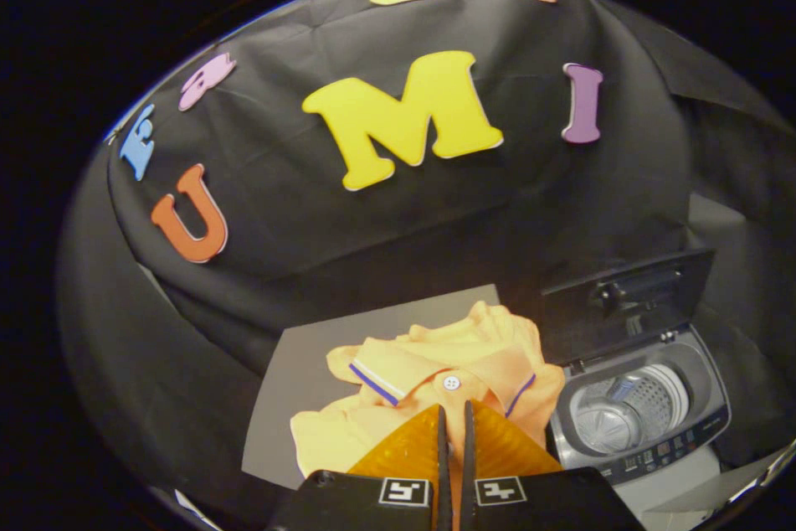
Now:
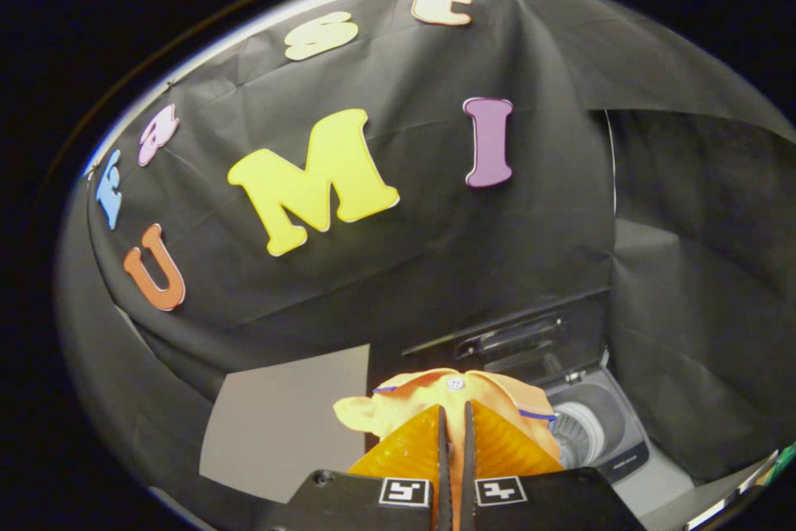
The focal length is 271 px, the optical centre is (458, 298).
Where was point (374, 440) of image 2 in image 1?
hidden
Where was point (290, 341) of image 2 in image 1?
[358, 281]
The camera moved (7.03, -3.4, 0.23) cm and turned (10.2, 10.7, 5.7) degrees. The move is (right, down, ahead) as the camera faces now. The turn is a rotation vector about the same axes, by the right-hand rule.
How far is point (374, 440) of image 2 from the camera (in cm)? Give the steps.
Match in image 1: hidden, so can't triangulate
Estimated depth ~ 22.9 cm
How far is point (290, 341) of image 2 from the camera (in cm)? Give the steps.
Match in image 1: (358, 281)
Lens distortion: too large to triangulate
Estimated depth ~ 63.8 cm
